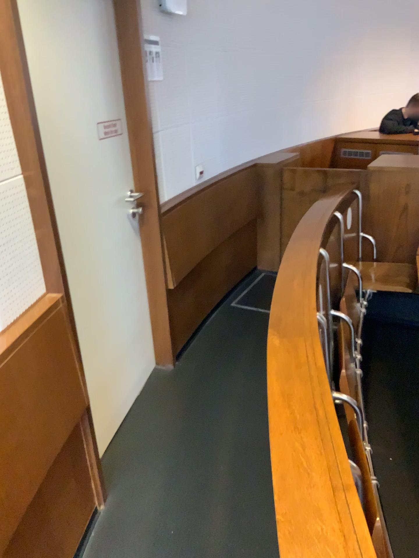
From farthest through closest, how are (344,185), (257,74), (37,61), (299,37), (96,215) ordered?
(299,37) > (257,74) > (344,185) > (96,215) > (37,61)

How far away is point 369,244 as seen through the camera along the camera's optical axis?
3213 millimetres

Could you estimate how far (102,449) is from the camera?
2031 millimetres

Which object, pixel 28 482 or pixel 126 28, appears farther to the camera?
pixel 126 28

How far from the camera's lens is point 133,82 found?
2006 millimetres

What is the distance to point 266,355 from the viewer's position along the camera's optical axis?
1307mm

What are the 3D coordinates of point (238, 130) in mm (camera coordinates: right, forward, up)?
(212, 3400, 1030)

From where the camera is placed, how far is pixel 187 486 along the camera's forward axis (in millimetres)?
1841

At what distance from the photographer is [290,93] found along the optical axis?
4.08 metres

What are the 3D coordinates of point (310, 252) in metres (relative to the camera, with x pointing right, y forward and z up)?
(0.42, 1.94, 0.08)

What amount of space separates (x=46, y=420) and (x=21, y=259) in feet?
1.50

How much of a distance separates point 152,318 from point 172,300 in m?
0.16

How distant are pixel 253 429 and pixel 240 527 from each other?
0.52m

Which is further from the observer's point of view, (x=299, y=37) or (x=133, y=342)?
(x=299, y=37)

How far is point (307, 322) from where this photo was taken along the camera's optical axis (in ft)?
4.68

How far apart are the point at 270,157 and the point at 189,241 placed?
5.17 ft

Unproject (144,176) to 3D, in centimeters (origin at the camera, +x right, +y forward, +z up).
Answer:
(-30, 219, 45)

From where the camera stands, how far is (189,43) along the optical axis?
2.63 meters

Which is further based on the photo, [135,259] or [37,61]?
[135,259]

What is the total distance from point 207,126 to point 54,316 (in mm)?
1956

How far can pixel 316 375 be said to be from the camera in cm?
117

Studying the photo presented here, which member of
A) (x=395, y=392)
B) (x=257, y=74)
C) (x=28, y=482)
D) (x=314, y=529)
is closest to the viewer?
(x=314, y=529)

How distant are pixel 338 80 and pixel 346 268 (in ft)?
10.5
